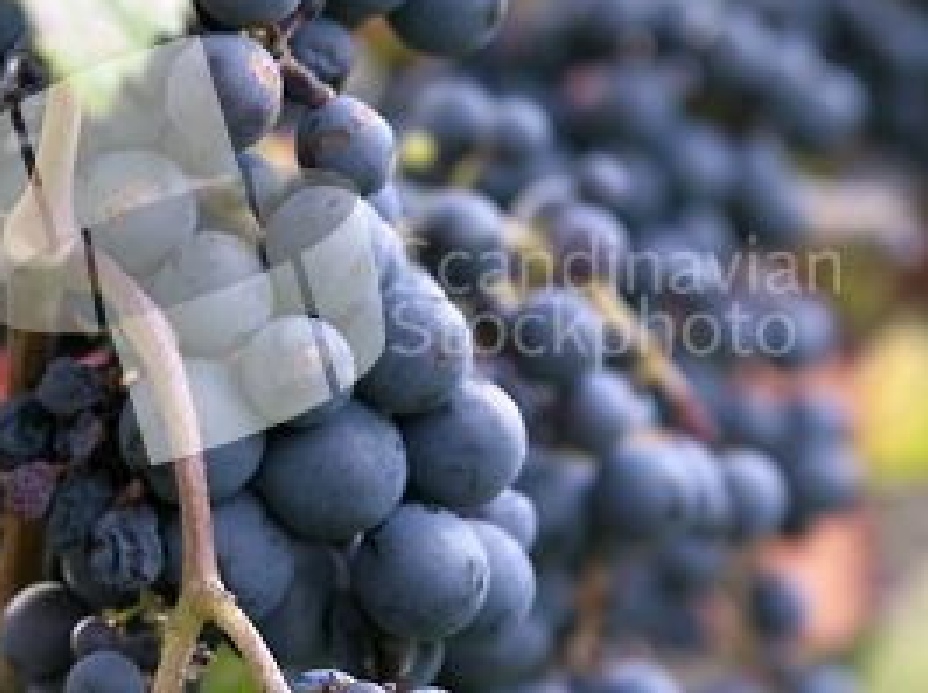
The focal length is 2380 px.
The scene depth at the blue grape @ [334, 474] is twenty-four centimetres.
